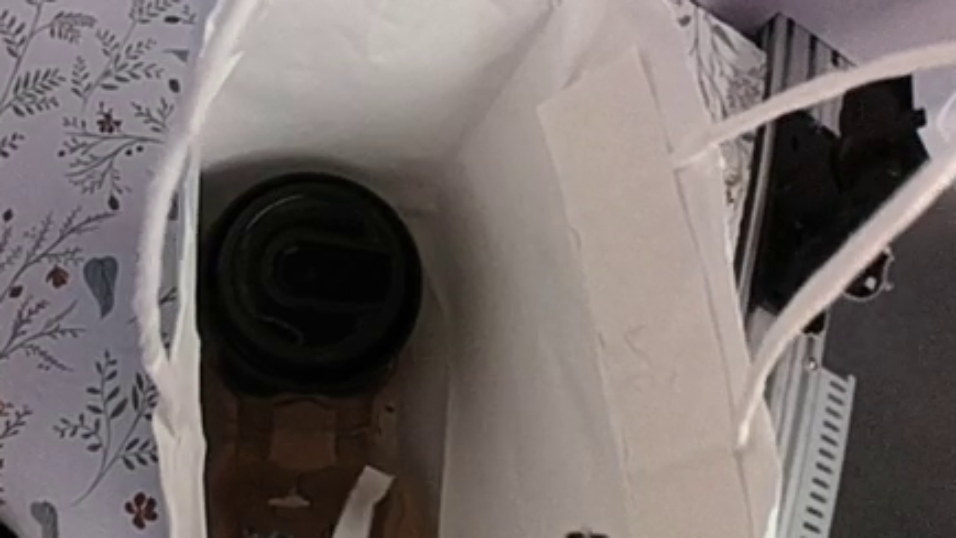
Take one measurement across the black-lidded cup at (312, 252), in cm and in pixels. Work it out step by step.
Real size ≈ 8.7 cm
Edges: (312, 173), (312, 393)
Size in the image = 393 - 173 = 220 px
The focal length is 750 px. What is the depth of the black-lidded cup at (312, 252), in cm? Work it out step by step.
Distance = focal length × real size / size in the image = 750 × 8.7 / 220 = 29.7 cm
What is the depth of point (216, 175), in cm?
31.1
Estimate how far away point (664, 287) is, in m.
0.191
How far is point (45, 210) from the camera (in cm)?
37.8
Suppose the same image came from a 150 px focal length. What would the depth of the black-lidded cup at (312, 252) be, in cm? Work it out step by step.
Distance = focal length × real size / size in the image = 150 × 8.7 / 220 = 5.9 cm
